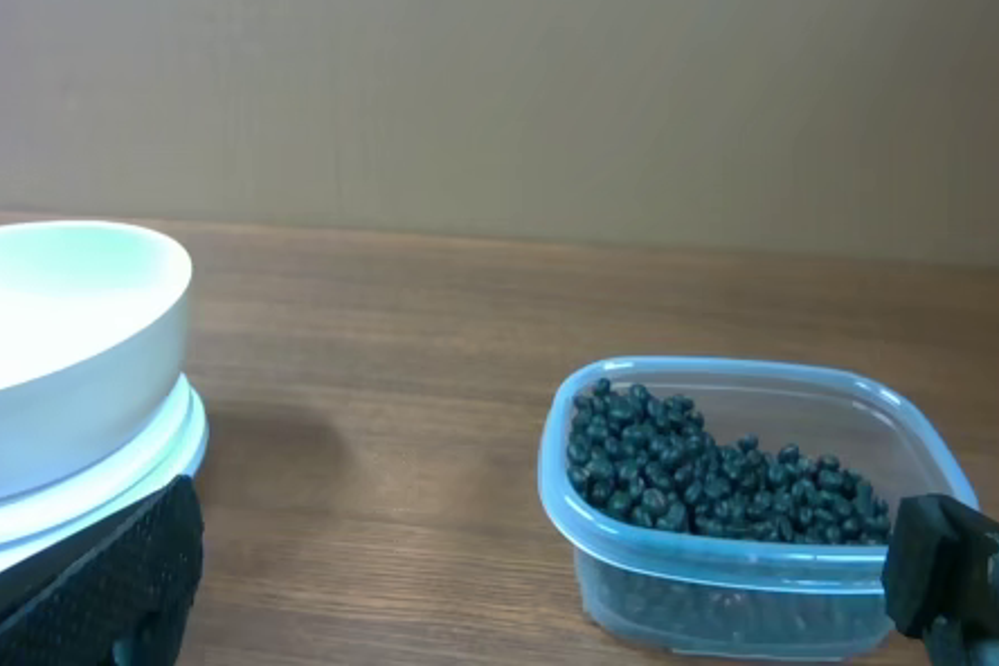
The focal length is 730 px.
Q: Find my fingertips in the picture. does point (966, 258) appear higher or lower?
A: higher
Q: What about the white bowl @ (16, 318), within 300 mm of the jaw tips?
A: nope
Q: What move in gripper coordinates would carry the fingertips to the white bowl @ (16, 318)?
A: 281 mm left, 112 mm down, 254 mm forward
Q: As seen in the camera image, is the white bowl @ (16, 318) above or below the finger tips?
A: above
